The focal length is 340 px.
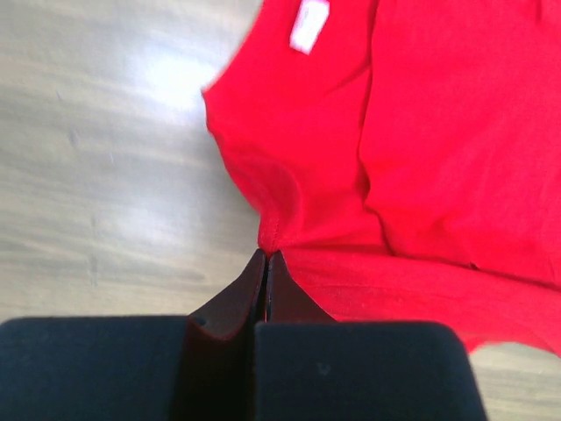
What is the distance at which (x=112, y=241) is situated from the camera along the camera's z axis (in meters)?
0.240

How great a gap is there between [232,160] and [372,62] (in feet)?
0.356

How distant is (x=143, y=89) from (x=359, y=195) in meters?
0.158

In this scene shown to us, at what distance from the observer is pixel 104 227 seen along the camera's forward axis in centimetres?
23.7

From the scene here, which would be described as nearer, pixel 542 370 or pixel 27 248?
pixel 27 248

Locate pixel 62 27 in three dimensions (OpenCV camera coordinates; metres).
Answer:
(-0.132, -0.112, 0.203)

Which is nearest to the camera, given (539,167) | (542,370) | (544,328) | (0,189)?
(0,189)

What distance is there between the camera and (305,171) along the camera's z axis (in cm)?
22.5

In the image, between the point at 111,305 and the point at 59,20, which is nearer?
the point at 59,20

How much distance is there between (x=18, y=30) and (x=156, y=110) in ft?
0.287

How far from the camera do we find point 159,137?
22.6 centimetres

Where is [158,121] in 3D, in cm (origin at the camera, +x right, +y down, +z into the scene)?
(-8.1, -6.1, 22.3)

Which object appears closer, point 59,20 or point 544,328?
point 59,20

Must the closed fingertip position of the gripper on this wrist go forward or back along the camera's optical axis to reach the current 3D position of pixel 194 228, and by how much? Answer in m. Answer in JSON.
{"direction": "forward", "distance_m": 0.095}

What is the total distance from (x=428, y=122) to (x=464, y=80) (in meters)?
0.037

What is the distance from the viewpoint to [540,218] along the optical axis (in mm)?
260

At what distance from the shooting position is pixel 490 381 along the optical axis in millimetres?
314

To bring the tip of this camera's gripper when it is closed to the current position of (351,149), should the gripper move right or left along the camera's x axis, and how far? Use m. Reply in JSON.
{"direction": "right", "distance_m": 0.053}

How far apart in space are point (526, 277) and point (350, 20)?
23.6 centimetres

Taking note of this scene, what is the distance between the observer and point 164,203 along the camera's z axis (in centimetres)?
23.7

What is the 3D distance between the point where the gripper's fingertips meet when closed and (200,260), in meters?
0.116

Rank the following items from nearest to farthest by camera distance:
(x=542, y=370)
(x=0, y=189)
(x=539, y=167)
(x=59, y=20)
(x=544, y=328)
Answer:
1. (x=59, y=20)
2. (x=0, y=189)
3. (x=539, y=167)
4. (x=544, y=328)
5. (x=542, y=370)

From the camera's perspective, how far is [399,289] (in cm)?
26.1

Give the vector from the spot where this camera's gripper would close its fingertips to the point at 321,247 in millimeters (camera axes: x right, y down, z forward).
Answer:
(33, 4, 92)

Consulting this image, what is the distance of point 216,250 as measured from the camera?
0.250 m

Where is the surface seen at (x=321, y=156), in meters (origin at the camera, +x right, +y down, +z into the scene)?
(0.025, -0.038, 0.226)

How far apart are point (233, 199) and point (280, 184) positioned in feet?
0.145
